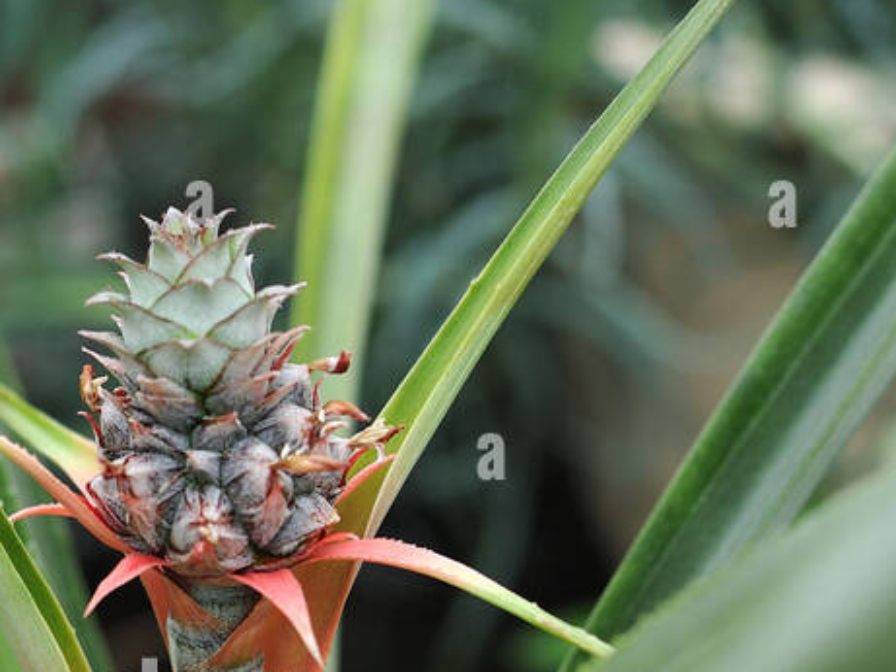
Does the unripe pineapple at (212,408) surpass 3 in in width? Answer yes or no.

no

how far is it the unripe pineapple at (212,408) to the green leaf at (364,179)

8.6 in

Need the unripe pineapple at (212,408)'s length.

3.0 in

